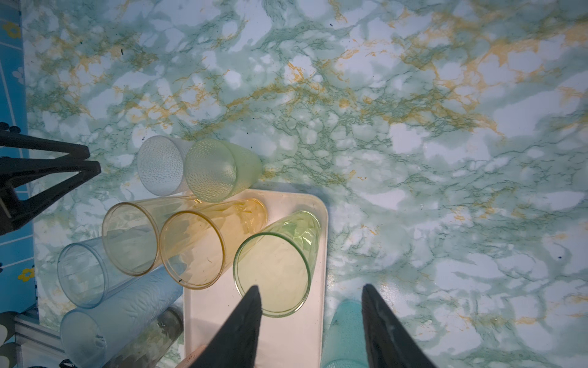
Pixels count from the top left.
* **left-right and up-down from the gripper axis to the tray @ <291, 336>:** Left: 1.1 inches / down: 11.9 inches.
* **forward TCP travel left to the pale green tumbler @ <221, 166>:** 6.8 inches.
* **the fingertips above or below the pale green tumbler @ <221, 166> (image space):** Below.
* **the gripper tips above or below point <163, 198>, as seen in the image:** Below.
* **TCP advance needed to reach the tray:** 5.8 inches.
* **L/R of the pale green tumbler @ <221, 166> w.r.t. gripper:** Left.
